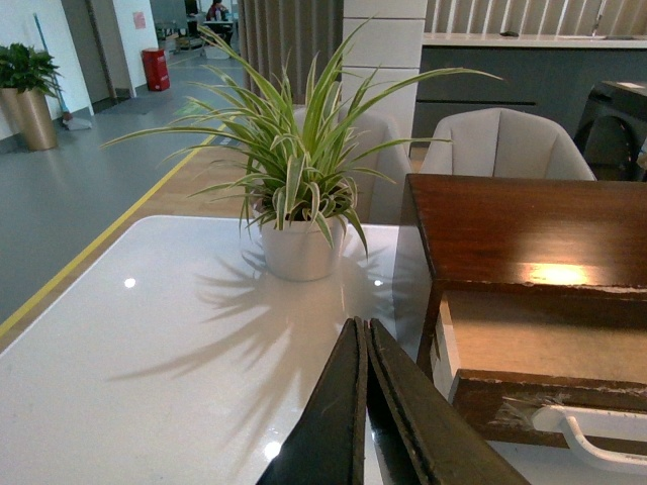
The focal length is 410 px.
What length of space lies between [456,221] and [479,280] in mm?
114

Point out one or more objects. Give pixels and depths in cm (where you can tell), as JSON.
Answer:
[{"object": "white table", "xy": [153, 334], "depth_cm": 60.4}, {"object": "potted plant", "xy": [298, 193]}]

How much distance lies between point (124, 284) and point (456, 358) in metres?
0.598

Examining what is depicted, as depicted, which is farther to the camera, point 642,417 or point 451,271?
point 451,271

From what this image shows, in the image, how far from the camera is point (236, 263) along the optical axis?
771mm

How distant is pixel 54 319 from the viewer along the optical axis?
63.0 centimetres

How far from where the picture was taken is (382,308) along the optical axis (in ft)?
2.168

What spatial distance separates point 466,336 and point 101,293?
59.5cm

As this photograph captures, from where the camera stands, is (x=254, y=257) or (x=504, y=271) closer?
(x=504, y=271)

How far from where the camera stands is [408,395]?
7.1 cm

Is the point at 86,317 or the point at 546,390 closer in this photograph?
the point at 546,390

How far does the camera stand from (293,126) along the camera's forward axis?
61.3cm

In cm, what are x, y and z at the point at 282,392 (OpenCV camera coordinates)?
(-5.1, 18.5, 51.5)

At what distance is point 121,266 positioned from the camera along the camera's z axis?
0.761m

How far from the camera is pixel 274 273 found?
2.389 ft

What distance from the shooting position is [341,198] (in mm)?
641

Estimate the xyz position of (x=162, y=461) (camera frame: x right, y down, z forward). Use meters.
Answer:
(-0.175, 0.233, 0.436)

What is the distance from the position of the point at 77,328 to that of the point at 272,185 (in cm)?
37.3
